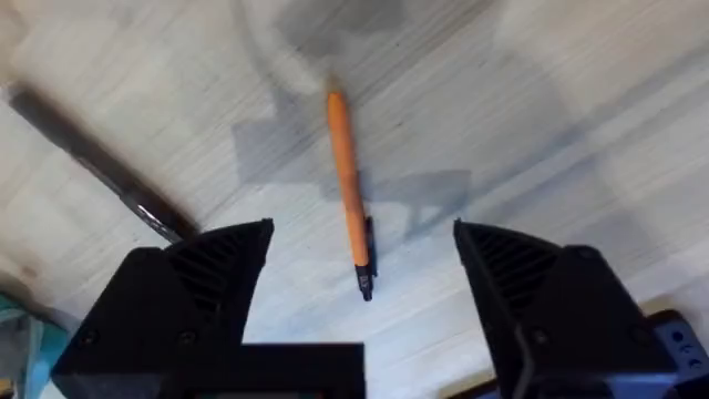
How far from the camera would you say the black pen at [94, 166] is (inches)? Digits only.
9.4
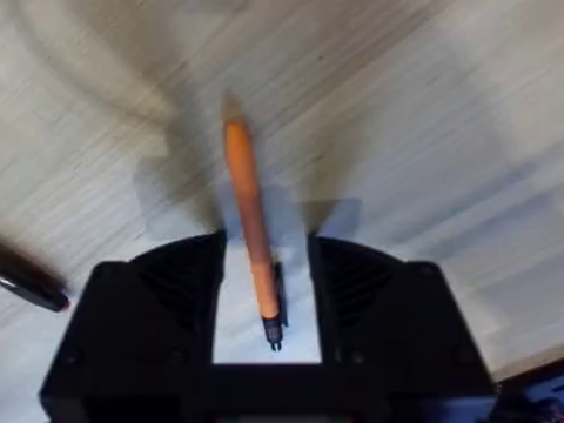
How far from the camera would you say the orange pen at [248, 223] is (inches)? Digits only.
7.5
